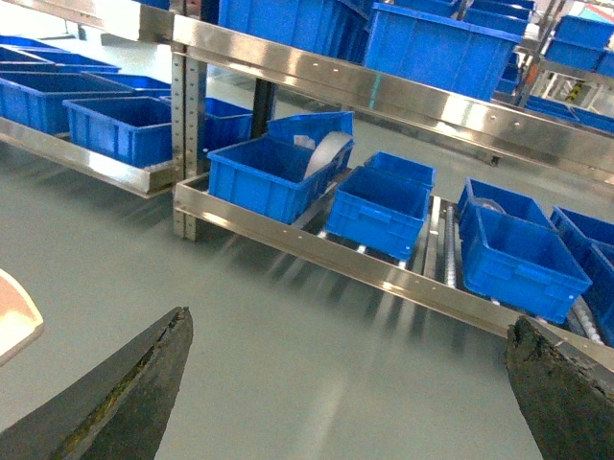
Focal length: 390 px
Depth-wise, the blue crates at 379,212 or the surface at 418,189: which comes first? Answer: blue crates at 379,212
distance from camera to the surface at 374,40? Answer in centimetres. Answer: 94.9
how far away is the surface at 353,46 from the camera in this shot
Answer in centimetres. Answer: 118.4
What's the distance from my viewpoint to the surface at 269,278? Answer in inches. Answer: 62.2
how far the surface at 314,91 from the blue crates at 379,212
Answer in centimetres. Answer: 44.3
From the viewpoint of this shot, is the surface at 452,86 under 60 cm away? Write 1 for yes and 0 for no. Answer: 0
